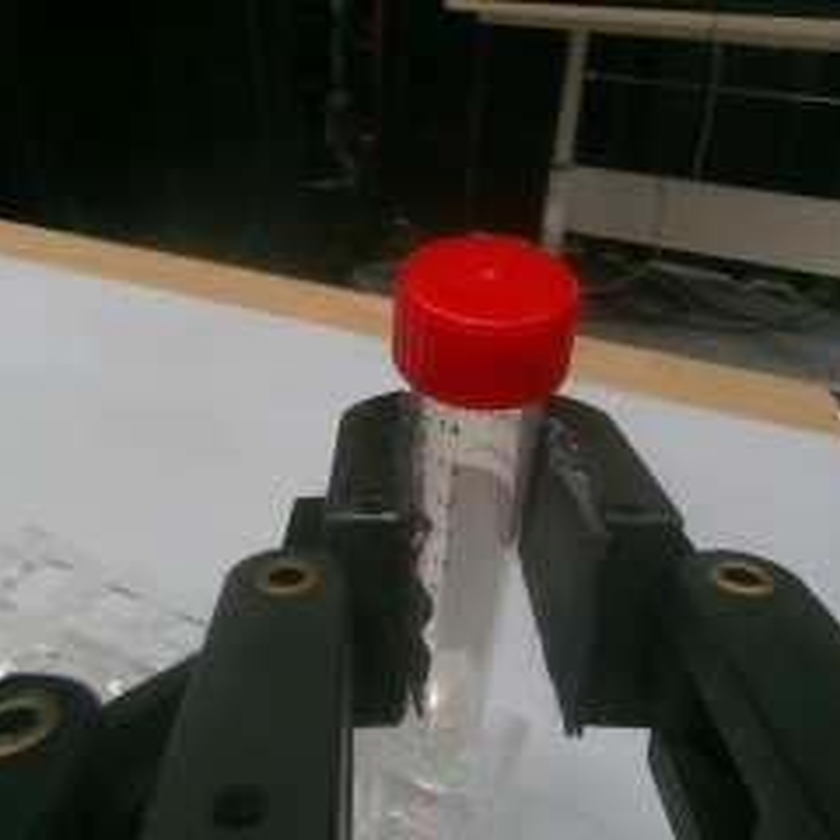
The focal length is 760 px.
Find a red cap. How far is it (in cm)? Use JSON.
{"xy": [484, 288], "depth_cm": 6.9}
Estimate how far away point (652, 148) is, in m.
1.83
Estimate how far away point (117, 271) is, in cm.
61.1
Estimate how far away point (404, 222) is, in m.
2.31
